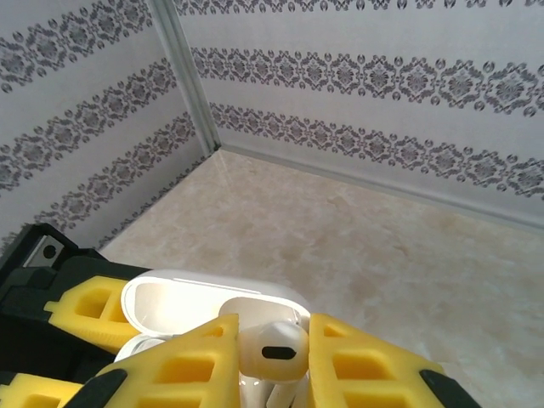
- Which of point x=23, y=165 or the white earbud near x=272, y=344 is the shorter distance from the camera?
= white earbud near x=272, y=344
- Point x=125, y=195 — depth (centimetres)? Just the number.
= 75.9
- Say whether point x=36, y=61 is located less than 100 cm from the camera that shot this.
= Yep.
